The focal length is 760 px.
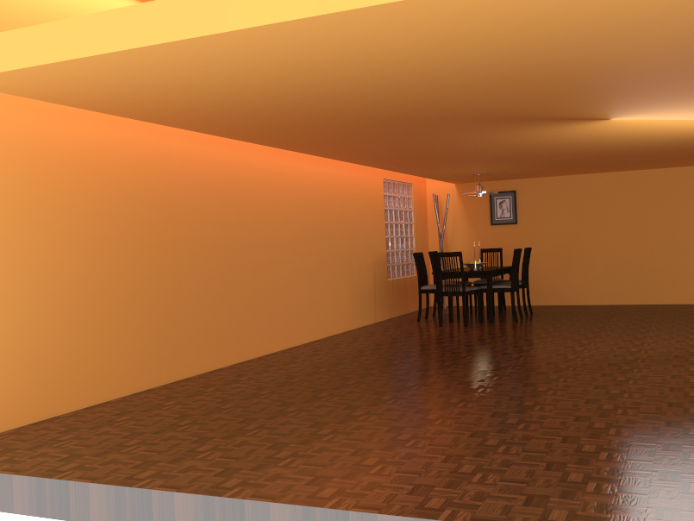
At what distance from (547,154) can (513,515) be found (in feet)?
17.7

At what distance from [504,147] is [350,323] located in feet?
8.79

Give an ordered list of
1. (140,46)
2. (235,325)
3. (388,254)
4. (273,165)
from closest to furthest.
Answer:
(140,46), (235,325), (273,165), (388,254)

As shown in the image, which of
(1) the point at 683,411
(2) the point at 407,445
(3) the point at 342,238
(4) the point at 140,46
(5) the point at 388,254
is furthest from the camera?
(5) the point at 388,254

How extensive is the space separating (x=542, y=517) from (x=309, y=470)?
103 centimetres

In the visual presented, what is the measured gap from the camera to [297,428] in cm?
390

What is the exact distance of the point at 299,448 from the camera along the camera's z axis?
11.5ft

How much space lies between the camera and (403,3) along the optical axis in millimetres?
2543

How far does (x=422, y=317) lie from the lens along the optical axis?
9287mm

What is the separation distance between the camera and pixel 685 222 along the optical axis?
373 inches

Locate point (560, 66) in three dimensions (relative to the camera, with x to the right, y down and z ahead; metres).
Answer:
(1.01, -0.92, 3.59)

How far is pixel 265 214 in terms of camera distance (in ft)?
22.1

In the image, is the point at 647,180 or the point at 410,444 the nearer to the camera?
the point at 410,444

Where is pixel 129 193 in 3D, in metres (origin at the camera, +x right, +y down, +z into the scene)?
(-1.45, -0.45, 5.10)

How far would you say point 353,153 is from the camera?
6615mm

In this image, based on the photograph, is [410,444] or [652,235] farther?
[652,235]

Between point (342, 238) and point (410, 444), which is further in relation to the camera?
point (342, 238)

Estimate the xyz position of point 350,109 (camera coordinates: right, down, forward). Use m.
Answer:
(0.02, -0.89, 4.47)

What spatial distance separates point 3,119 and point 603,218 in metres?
7.71

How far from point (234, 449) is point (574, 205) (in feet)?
24.7

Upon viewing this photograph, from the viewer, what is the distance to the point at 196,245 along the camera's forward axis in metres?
5.77

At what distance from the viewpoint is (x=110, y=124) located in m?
4.95

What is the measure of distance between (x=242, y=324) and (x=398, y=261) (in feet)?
12.5
